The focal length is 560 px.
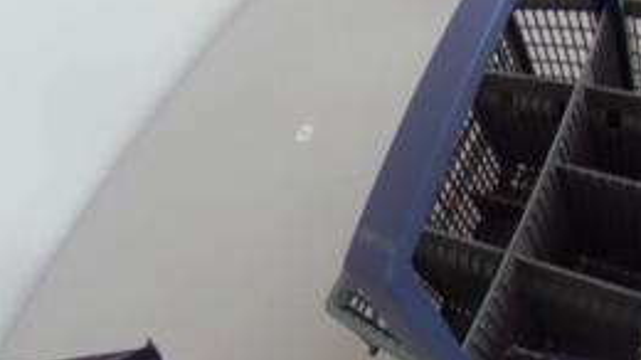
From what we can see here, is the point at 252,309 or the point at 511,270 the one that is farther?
the point at 252,309

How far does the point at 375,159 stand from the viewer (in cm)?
46.3

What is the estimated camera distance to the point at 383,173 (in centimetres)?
16.5

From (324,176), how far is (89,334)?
0.992ft

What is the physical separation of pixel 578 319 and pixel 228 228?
13.78 inches

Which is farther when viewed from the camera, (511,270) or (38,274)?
(38,274)

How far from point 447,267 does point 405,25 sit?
0.330 metres

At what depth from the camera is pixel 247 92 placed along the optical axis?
61.7 cm

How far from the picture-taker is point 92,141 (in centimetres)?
67.3

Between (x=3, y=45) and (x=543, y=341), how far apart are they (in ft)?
2.026

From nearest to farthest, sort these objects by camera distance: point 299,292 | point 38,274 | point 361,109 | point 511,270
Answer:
point 511,270 < point 299,292 < point 361,109 < point 38,274

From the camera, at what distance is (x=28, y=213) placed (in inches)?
25.10

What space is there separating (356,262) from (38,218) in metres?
0.612

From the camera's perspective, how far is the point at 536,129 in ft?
0.998

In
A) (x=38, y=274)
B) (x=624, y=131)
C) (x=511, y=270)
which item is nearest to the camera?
(x=511, y=270)

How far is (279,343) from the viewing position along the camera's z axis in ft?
1.351

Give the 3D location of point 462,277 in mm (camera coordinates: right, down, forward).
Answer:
(71, 48, 272)

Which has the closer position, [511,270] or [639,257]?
[511,270]

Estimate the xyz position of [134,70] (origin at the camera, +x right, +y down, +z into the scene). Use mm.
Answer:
(-239, -143, 685)

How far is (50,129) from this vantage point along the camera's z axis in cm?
63.1

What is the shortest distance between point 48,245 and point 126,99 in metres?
0.216

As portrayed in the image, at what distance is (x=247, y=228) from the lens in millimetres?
498

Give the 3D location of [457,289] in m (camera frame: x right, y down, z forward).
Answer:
(0.073, 0.058, 0.286)
